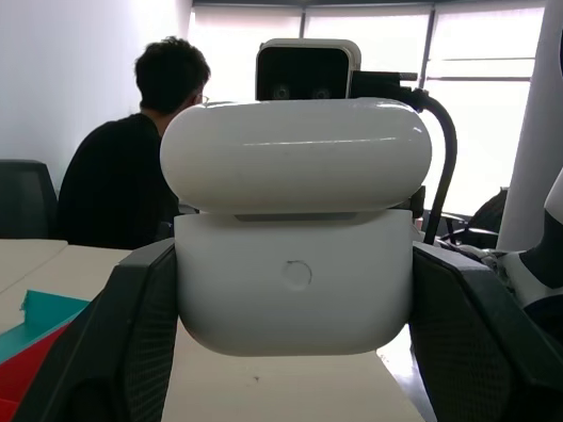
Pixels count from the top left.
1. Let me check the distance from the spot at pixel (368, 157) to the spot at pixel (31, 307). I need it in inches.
roughly 18 in
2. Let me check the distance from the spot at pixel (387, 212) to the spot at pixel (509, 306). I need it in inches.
roughly 1 in
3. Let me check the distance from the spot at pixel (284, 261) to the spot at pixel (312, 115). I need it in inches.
roughly 1 in
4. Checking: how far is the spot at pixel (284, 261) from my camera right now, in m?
roughly 0.08 m
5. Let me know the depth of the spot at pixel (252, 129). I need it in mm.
roughly 78 mm
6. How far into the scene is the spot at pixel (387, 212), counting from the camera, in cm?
roughly 9 cm
